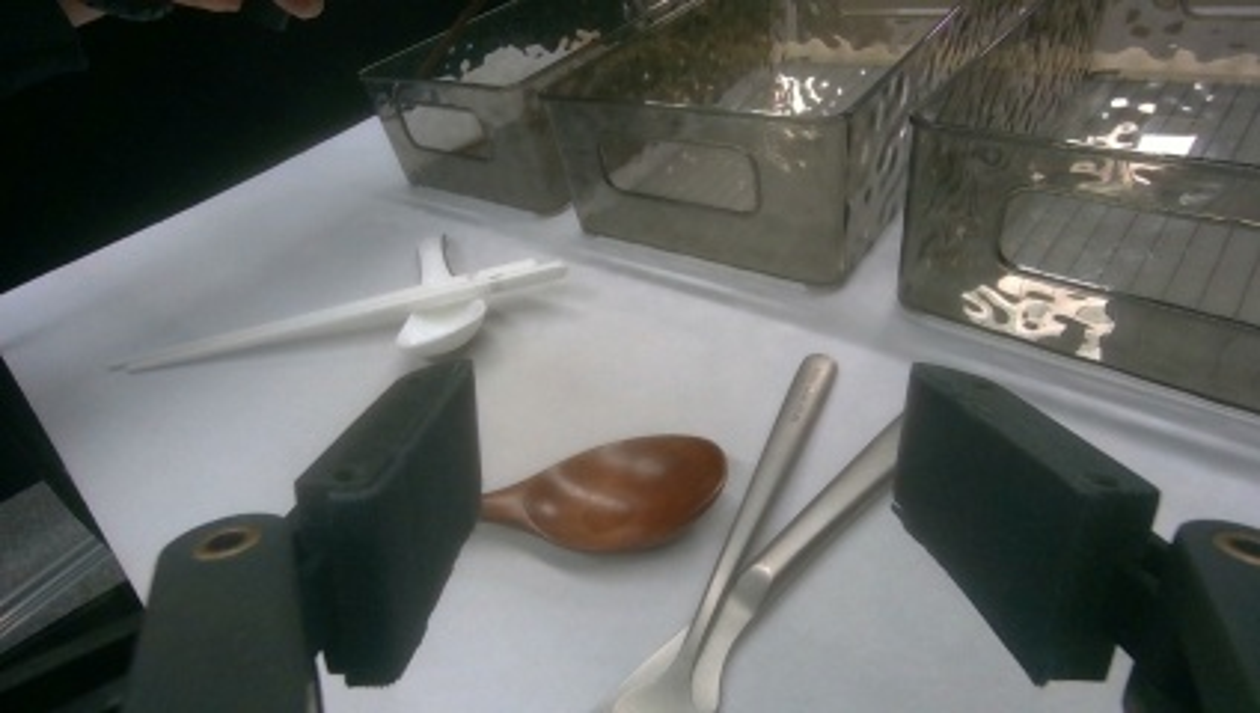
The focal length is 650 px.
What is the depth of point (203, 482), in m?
0.26
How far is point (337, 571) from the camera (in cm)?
6.6
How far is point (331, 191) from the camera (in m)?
0.47
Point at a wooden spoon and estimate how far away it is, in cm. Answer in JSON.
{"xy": [613, 500], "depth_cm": 19.6}
